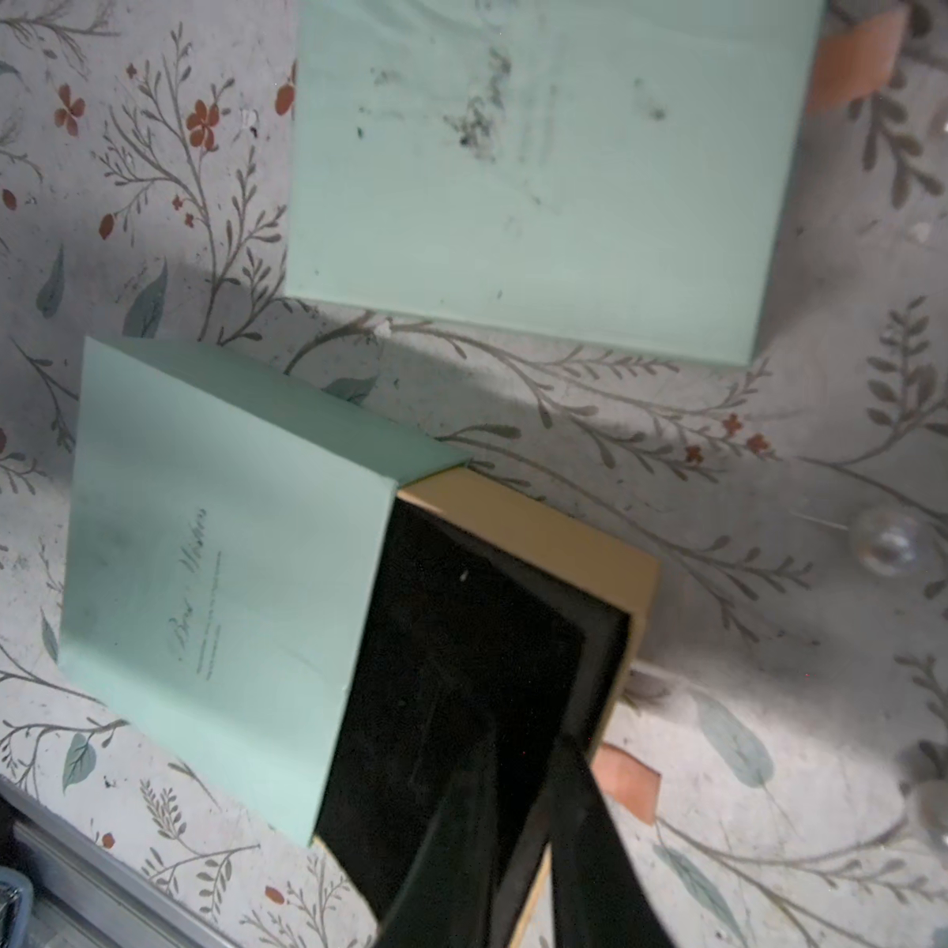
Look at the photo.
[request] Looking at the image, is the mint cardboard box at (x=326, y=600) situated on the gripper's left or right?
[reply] left
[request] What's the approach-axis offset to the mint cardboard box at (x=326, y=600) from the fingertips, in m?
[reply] 0.027 m
